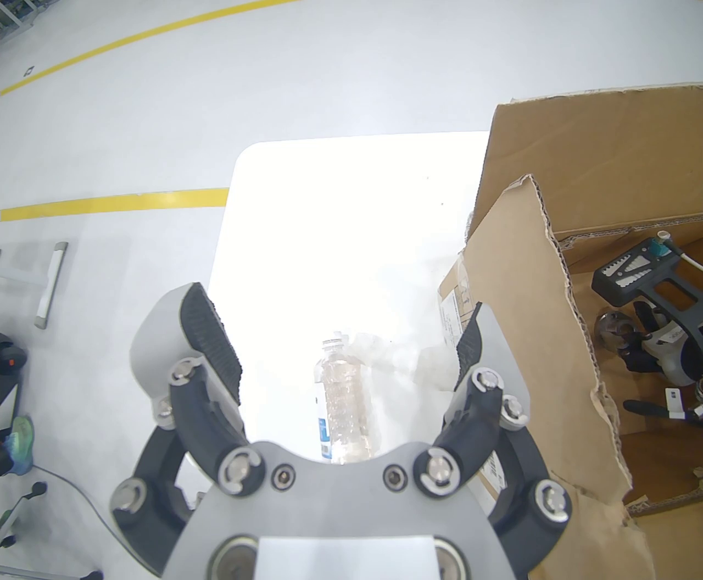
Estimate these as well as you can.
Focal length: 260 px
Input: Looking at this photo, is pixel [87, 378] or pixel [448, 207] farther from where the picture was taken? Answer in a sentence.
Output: Of pixel [87, 378] and pixel [448, 207], the one sitting further away is pixel [87, 378].
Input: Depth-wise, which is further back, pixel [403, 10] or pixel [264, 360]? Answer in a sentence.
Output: When pixel [403, 10] and pixel [264, 360] are compared by camera distance, the farther is pixel [403, 10].
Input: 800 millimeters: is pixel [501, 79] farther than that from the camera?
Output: Yes.
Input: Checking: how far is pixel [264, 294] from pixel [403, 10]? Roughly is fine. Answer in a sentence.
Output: From pixel [264, 294] to pixel [403, 10] it is 1873 millimeters.
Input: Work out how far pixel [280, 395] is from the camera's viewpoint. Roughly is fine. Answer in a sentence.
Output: Relative to the camera, pixel [280, 395] sits at a depth of 397 millimeters.
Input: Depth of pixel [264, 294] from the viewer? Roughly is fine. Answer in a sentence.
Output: Seen from the camera, pixel [264, 294] lies at a depth of 438 millimeters.
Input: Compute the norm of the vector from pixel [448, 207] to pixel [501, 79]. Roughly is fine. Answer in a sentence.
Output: The actual distance between pixel [448, 207] and pixel [501, 79] is close to 1260 millimeters.
